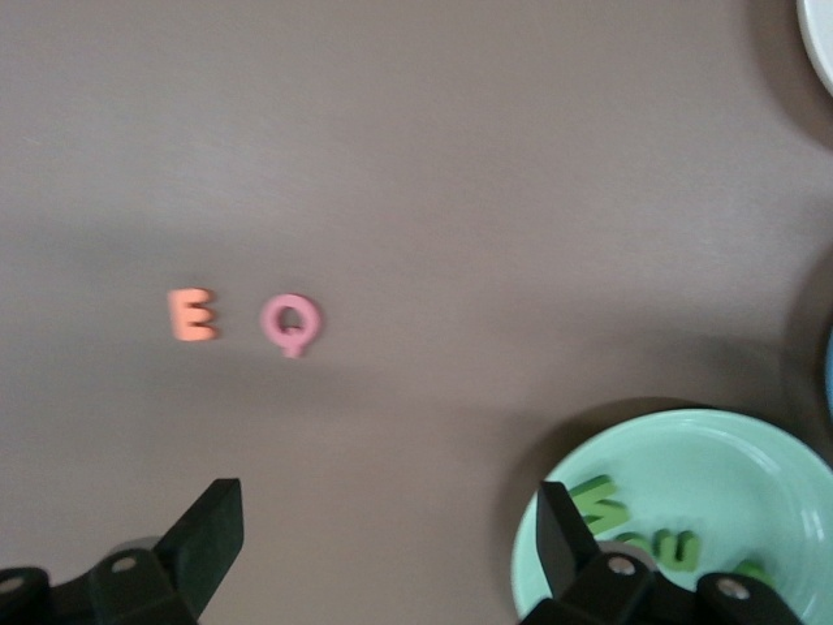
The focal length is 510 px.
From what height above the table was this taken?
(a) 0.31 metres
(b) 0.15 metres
a
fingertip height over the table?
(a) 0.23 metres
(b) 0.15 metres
b
